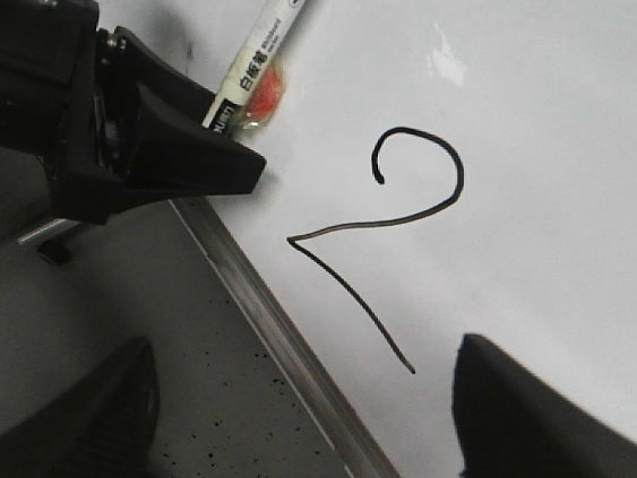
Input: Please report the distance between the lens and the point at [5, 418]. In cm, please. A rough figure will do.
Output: 116 cm.
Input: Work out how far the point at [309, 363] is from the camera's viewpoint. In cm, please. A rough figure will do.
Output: 29 cm or so.
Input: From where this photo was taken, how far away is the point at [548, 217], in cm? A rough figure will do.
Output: Estimated at 21 cm.
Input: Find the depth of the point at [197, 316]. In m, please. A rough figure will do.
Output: I'd say 1.25 m.
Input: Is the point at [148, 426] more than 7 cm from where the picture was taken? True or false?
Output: True
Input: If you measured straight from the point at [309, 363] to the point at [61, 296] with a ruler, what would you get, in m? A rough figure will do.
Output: Straight line: 1.17 m.
